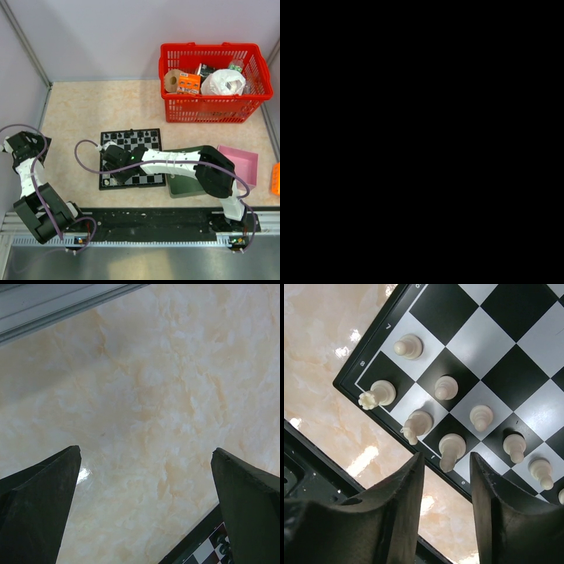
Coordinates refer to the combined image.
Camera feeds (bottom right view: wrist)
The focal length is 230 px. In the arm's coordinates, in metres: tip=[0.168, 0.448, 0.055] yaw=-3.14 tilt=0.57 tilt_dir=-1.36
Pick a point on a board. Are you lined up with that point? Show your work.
Board: pixel (540, 360)
Going straight down, the gripper lands at: (447, 456)
Gap right in the image ≈ 0.056 m
Gap up in the image ≈ 0.062 m
Image right, in the arm's axes = (cos(yaw), sin(yaw)) = (cos(-3.14), sin(-3.14)) = (-1.000, -0.002)
Image up, in the arm's axes = (-sin(yaw), cos(yaw)) = (0.002, -1.000)
Move = gap right × image right + gap up × image up = 0.056 × (-1.000, -0.002) + 0.062 × (0.002, -1.000) = (-0.056, -0.062) m
New position = tip + move = (0.168, 0.448) + (-0.056, -0.062) = (0.112, 0.386) m
Distance to move = √((-0.056)² + (-0.062)²) = 0.084 m
Lined up (within 0.02 m)? 0.084 ≥ 0.02, so no
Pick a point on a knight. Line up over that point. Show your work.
Knight: pixel (416, 425)
Going straight down, the gripper lands at: (447, 456)
Gap right in the image ≈ -0.021 m
Gap up in the image ≈ 0.019 m
Image right, in the arm's axes = (cos(yaw), sin(yaw)) = (cos(-3.14), sin(-3.14)) = (-1.000, -0.002)
Image up, in the arm's axes = (-sin(yaw), cos(yaw)) = (0.002, -1.000)
Move = gap right × image right + gap up × image up = -0.021 × (-1.000, -0.002) + 0.019 × (0.002, -1.000) = (0.021, -0.019) m
New position = tip + move = (0.168, 0.448) + (0.021, -0.019) = (0.189, 0.429) m
Distance to move = √(0.021² + (-0.019)²) = 0.028 m
Already lined up (within 0.02 m)? 0.028 ≥ 0.02, so no
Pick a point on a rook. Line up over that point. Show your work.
Rook: pixel (377, 393)
Going straight down, the gripper lands at: (447, 456)
Gap right in the image ≈ -0.047 m
Gap up in the image ≈ 0.039 m
Image right, in the arm's axes = (cos(yaw), sin(yaw)) = (cos(-3.14), sin(-3.14)) = (-1.000, -0.002)
Image up, in the arm's axes = (-sin(yaw), cos(yaw)) = (0.002, -1.000)
Move = gap right × image right + gap up × image up = -0.047 × (-1.000, -0.002) + 0.039 × (0.002, -1.000) = (0.047, -0.039) m
New position = tip + move = (0.168, 0.448) + (0.047, -0.039) = (0.215, 0.409) m
Distance to move = √(0.047² + (-0.039)²) = 0.061 m
Already lined up (within 0.02 m)? 0.061 ≥ 0.02, so no
